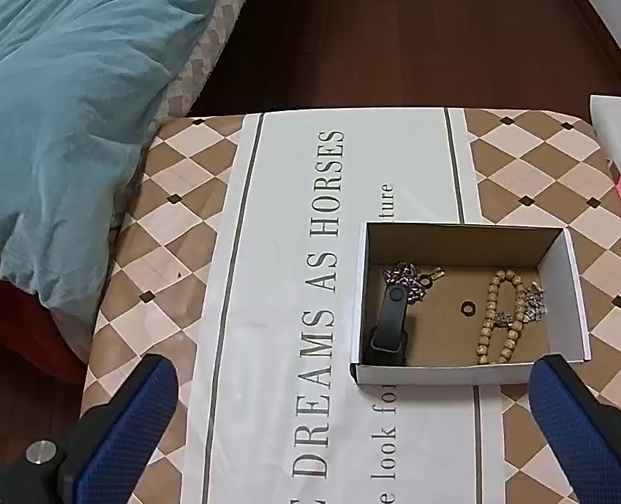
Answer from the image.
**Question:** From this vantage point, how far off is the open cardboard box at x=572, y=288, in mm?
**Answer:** 313

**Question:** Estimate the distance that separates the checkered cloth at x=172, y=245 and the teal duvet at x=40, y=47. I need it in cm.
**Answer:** 28.8

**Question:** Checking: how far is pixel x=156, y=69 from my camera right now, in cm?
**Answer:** 51.3

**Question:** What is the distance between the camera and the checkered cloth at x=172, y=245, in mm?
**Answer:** 452

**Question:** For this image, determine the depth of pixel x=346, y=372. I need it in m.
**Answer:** 0.370

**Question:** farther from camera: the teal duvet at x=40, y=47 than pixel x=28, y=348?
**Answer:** No.

